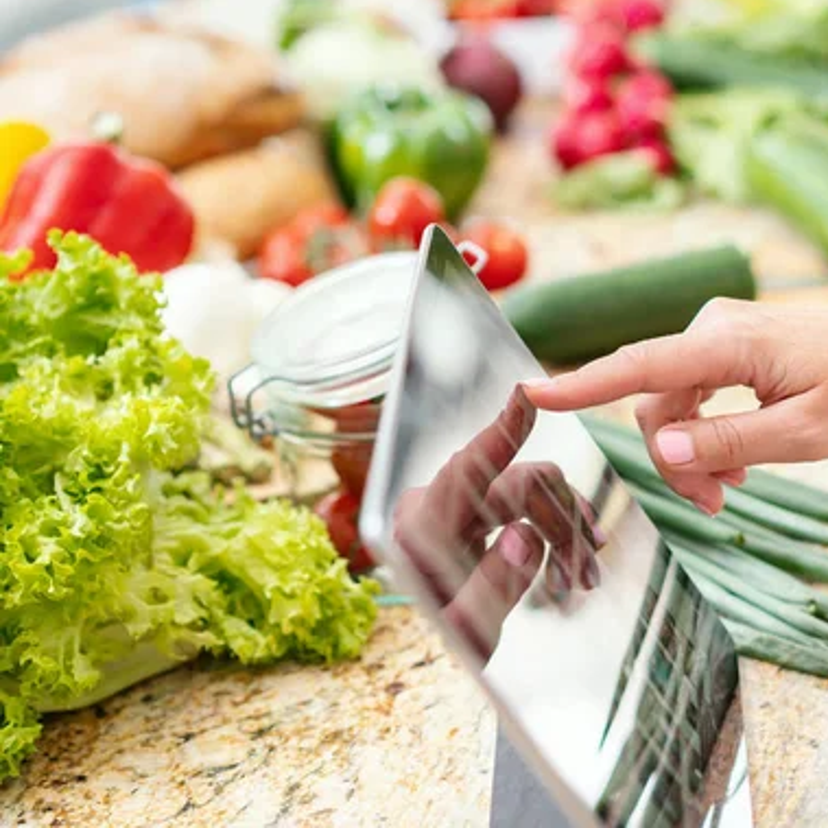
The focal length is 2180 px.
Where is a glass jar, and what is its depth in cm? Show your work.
Pixel: (326, 372)
Edge pixels: (291, 490), (368, 258)
Size in the image = √((368 − 291)² + (490 − 258)²) = 244 px
True size ≈ 11.1 cm
Distance = focal length × true size ÷ size in the image = 2180 × 11.1 ÷ 244 = 99.2 cm
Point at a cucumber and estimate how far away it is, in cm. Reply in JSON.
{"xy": [767, 73], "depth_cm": 155.8}
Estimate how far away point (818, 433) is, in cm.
88.3
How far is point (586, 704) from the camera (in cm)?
77.5
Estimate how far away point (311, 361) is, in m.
0.976
